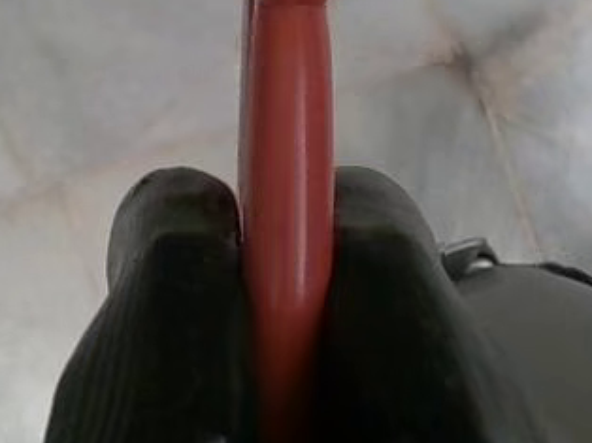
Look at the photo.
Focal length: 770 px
Q1. When you look at this photo, can you tell me which of the two, point [315, 95] or point [427, 55], is positioned farther away from the camera that took it?
A1. point [427, 55]

Q2. What depth would a depth sensor at the camera report for point [308, 327]? I need it in millimetres. Just the number.
A2. 68

Q3. Between point [16, 423] and point [312, 264], which is at greater depth?
A3. point [16, 423]

Q4. the depth at point [319, 168]? I need it in millimetres. Just the number.
A4. 70

Q5. please estimate depth for point [195, 110]
I need it in millimetres. Just the number.
A5. 647

